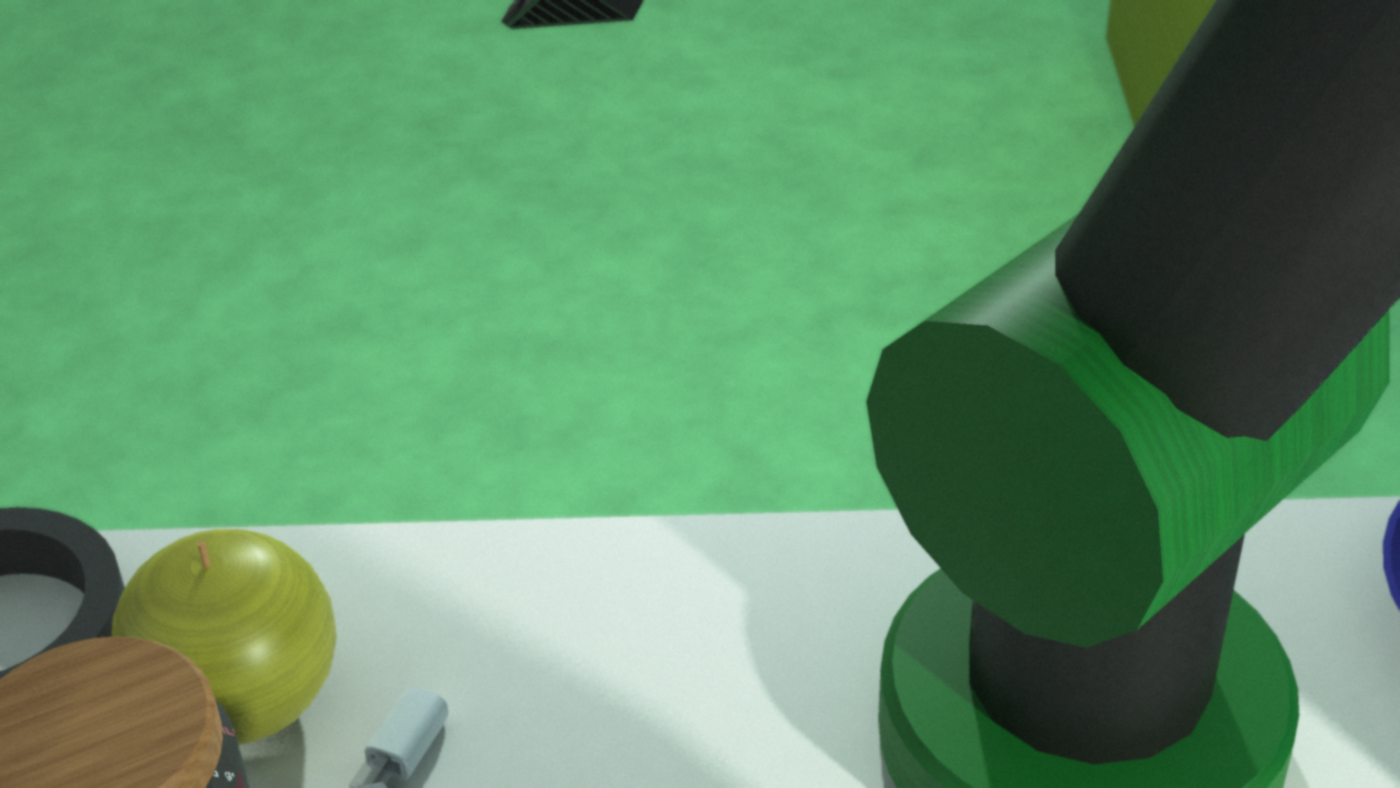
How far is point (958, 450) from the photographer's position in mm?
592

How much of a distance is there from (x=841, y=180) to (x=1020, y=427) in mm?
1931

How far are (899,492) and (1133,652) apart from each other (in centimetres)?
8.8

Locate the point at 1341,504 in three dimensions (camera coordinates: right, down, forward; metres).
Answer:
(0.252, 0.043, 0.803)

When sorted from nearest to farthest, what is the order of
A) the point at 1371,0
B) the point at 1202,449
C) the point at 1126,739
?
the point at 1371,0
the point at 1202,449
the point at 1126,739

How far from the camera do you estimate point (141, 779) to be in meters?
0.56

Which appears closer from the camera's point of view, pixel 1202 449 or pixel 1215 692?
pixel 1202 449

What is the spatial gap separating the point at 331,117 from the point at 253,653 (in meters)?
2.01

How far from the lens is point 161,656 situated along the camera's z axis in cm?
59.0

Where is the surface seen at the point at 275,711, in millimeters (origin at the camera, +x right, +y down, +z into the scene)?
(-144, 108, 694)

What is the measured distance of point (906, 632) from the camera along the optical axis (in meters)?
0.71

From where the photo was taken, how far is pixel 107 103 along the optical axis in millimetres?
2655

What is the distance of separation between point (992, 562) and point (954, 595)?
0.387ft

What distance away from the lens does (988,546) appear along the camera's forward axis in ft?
1.98

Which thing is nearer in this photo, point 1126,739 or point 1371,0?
point 1371,0

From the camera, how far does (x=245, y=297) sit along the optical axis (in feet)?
7.64

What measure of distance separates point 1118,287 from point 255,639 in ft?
1.03

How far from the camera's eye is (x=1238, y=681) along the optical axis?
688 millimetres

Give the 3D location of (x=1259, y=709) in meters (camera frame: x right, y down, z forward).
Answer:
(0.186, 0.105, 0.679)

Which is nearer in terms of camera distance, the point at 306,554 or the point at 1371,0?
the point at 1371,0

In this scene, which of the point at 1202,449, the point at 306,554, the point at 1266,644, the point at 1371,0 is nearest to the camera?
the point at 1371,0

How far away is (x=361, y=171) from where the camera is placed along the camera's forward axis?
2.52 m

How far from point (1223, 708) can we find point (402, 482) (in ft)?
4.87
